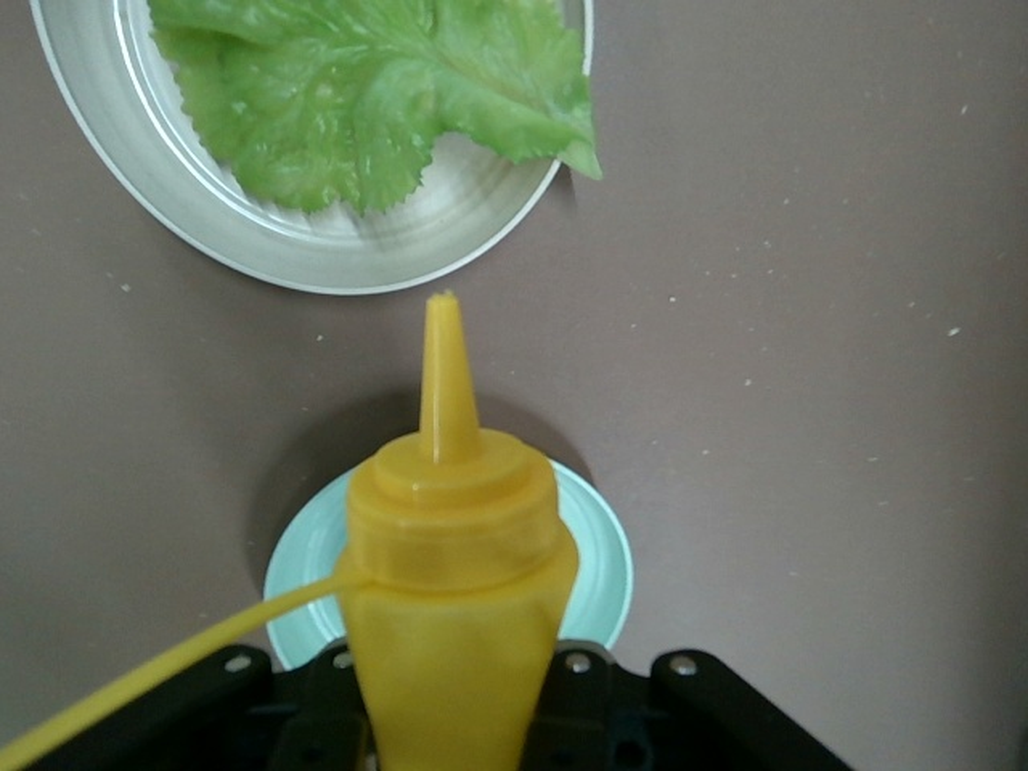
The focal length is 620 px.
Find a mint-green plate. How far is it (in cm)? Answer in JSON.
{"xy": [312, 542], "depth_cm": 32.0}
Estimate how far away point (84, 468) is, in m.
0.303
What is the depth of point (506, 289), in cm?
30.4
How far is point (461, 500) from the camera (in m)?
0.101
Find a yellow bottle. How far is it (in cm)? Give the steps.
Location: (458, 561)
Edges: (349, 532), (569, 532)
Size in pixels = 569 - 349 = 220 px
True size ≈ 3.8 cm
Distance from the camera = focal length · true size / size in pixels = 620 · 3.8 / 220 = 10.7 cm
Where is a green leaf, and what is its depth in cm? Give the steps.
Location: (326, 100)
Edges: (183, 106), (590, 106)
Size in pixels = 590 - 183 = 407 px
True size ≈ 15.5 cm
Distance from the camera = focal length · true size / size in pixels = 620 · 15.5 / 407 = 23.6 cm
